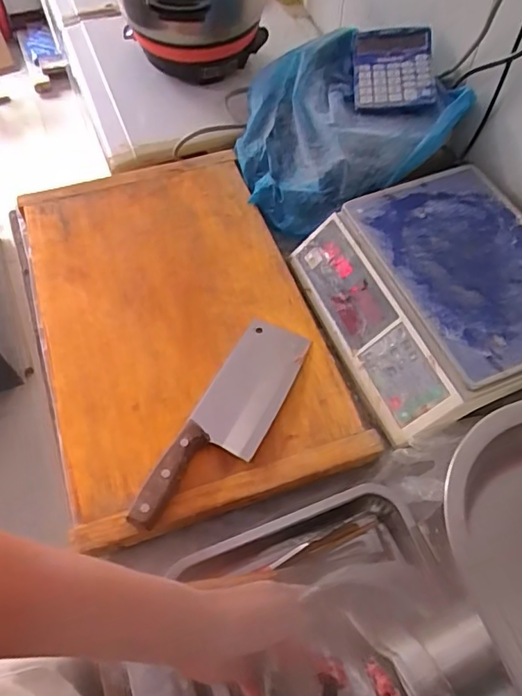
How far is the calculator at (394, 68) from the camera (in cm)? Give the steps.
Endpoints: (352, 68), (432, 68)
True span ≈ 12.1 cm
Span in pixels = 432 − 352 = 80 px
Focal length ≈ 510 px
Distance = focal length × true span / span in pixels = 510 × 12.1 / 80 = 77.1 cm
